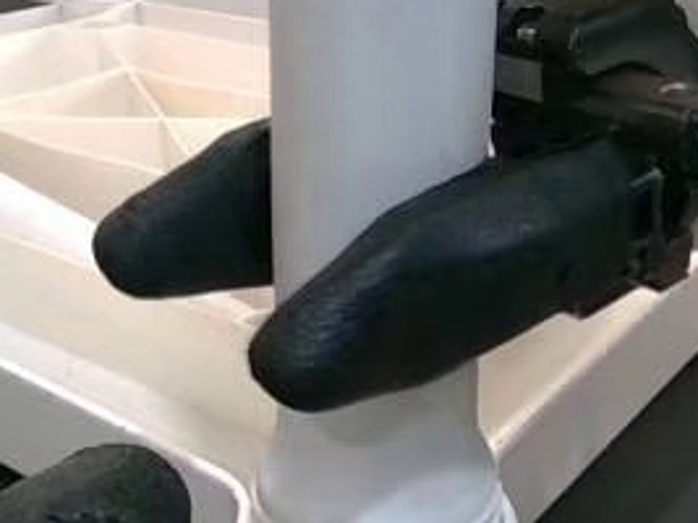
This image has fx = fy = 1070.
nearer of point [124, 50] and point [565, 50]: point [565, 50]
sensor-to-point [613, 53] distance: 0.18m
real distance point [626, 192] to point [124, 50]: 0.47m
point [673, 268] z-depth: 0.19m
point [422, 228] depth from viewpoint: 0.15m
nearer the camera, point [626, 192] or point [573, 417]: point [626, 192]
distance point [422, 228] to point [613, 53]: 0.06m
